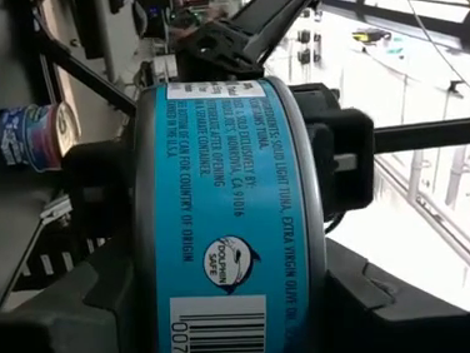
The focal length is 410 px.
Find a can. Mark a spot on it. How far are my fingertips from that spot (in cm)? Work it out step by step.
Where the fingertips would meet: pixel (215, 227), depth ≈ 11.0 cm
Can: pixel (230, 245), depth ≈ 7.2 cm
Ahead = object depth - fingertip depth = 7.2 - 11.0 = -3.8 cm
Right of the fingertips ≈ -0.1 cm
Down from the fingertips ≈ -0.3 cm
Total distance = √(ahead² + right² + down²) = √((-3.8)² + (-0.1)² + (-0.3)²) = 3.8 cm
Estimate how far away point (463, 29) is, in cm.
260.7
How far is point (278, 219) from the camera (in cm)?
7.3
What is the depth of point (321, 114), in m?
0.242
